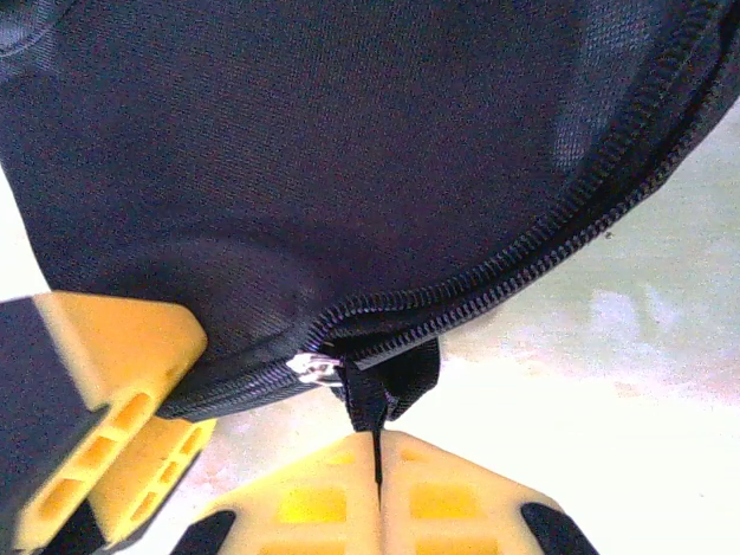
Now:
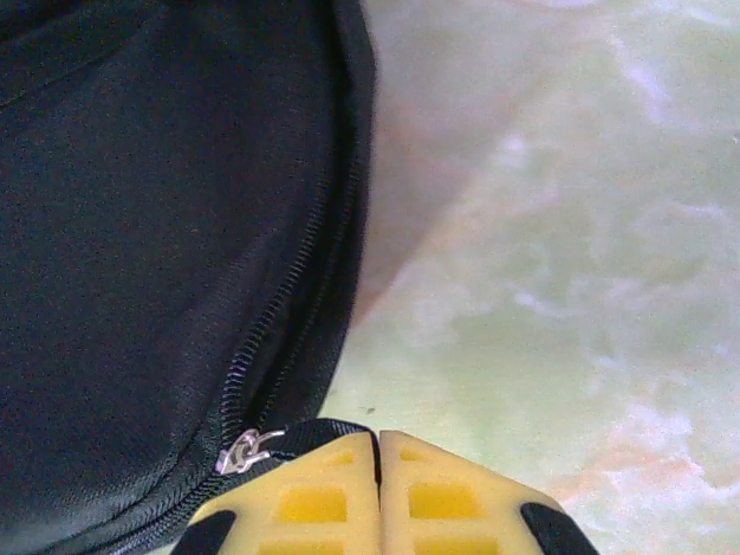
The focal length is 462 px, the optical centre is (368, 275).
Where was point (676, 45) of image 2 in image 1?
out of view
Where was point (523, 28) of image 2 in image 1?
out of view
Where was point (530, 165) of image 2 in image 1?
out of view
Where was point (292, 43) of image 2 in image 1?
out of view
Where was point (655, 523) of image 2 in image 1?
out of view
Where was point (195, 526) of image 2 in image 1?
on the gripper
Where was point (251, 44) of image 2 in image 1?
out of view
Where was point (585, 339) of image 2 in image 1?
out of view
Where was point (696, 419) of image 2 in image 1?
out of view
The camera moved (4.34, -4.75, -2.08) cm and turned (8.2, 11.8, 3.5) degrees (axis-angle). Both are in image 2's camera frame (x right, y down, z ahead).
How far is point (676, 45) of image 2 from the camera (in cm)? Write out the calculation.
Same point in image 1: out of view, so can't triangulate
Depth by eye ≈ 18.1 cm
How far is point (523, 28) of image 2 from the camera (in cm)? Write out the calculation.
Same point in image 1: out of view, so can't triangulate
Depth by eye ≈ 19.5 cm
